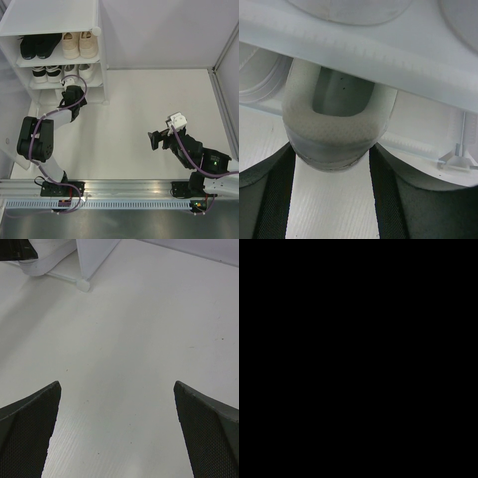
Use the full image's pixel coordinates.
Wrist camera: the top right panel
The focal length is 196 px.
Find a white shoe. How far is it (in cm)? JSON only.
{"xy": [331, 127], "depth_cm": 9.5}
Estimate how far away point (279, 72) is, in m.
0.173
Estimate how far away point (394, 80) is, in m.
0.075
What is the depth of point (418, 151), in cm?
21.4
